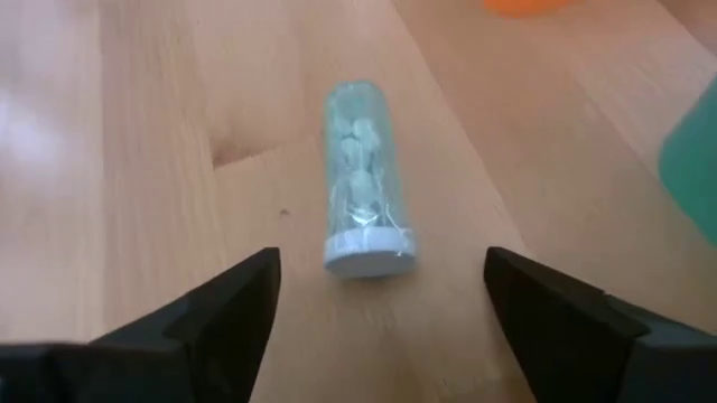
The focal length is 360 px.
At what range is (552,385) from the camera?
7.9 centimetres

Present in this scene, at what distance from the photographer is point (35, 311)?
132 mm

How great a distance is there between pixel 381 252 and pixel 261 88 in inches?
3.96

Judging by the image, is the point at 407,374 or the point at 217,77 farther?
the point at 217,77

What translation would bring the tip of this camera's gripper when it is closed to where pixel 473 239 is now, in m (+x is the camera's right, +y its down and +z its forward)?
(0.027, -0.006, 0.010)

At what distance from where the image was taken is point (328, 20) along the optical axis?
0.557ft

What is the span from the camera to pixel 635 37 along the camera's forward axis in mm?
141

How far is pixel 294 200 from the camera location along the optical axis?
134 mm

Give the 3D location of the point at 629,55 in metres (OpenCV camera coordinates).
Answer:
(0.104, -0.056, 0.138)

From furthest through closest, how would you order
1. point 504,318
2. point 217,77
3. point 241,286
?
point 217,77
point 504,318
point 241,286

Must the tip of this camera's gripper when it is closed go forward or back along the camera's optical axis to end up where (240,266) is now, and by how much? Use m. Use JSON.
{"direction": "back", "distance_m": 0.022}

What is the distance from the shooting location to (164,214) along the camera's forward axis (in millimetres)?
140

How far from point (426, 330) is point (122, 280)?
0.356 feet

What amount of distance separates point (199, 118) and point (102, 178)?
0.155 ft

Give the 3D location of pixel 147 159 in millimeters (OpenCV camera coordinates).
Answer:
(-88, -18, 152)

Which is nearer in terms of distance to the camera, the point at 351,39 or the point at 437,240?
the point at 437,240

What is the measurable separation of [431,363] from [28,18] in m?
0.28

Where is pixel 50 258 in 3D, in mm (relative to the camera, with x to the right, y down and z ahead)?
(-119, 22, 139)

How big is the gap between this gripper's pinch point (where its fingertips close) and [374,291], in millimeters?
14

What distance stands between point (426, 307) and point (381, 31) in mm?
119

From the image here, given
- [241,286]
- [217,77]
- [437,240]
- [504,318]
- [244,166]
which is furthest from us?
[217,77]

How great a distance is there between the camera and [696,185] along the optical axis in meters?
0.10

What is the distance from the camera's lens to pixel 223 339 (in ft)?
0.22

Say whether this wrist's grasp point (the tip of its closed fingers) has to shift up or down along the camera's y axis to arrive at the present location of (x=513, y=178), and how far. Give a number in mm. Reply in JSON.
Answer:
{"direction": "up", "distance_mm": 26}

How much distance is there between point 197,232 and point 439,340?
93mm

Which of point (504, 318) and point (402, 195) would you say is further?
point (402, 195)

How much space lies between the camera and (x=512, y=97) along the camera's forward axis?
0.14 meters
